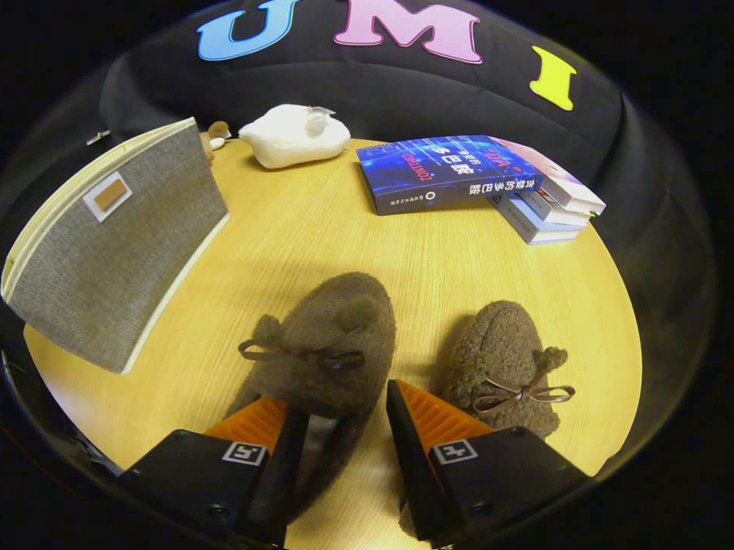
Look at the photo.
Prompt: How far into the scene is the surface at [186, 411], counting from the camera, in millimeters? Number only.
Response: 151

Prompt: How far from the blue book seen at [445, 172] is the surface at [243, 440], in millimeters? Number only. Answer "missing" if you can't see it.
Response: 373

